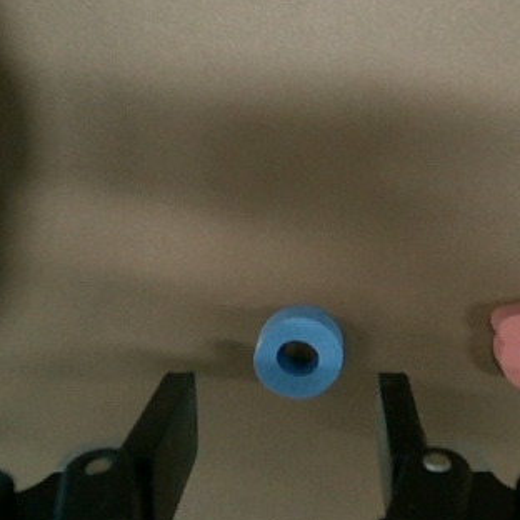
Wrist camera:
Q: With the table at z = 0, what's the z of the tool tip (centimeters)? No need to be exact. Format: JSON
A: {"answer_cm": 2}
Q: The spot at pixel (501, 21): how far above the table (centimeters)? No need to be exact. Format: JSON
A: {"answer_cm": 0}
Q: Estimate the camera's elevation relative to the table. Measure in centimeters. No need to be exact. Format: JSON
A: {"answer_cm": 17}
